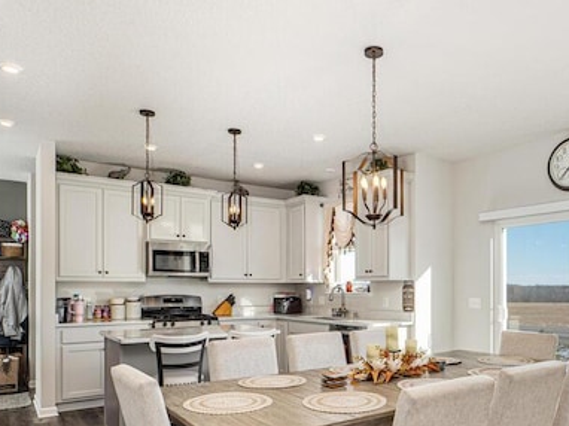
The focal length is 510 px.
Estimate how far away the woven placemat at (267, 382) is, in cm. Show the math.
Opposite edges: (238, 384), (306, 380)
Real span ≈ 36.2 cm
Span in the image = sqrt((306 - 238)^2 + (384 - 380)^2) = 68 px
Distance from the camera = focal length * real span / span in the image = 510 * 36.2 / 68 = 271.5 cm
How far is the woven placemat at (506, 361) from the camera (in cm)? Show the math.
Opposite edges: (478, 363), (536, 360)
Real span ≈ 37.4 cm
Span in the image = sqrt((536 - 478)^2 + (363 - 360)^2) = 58 px
Distance from the camera = focal length * real span / span in the image = 510 * 37.4 / 58 = 328.9 cm
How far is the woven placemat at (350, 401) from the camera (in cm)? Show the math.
Opposite edges: (302, 402), (387, 402)
Real span ≈ 37.3 cm
Span in the image = 387 - 302 = 85 px
Distance from the camera = focal length * real span / span in the image = 510 * 37.3 / 85 = 223.8 cm
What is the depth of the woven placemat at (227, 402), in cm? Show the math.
Opposite edges: (182, 406), (272, 400)
Real span ≈ 39.3 cm
Span in the image = sqrt((272 - 182)^2 + (406 - 400)^2) = 90 px
Distance from the camera = focal length * real span / span in the image = 510 * 39.3 / 90 = 222.7 cm
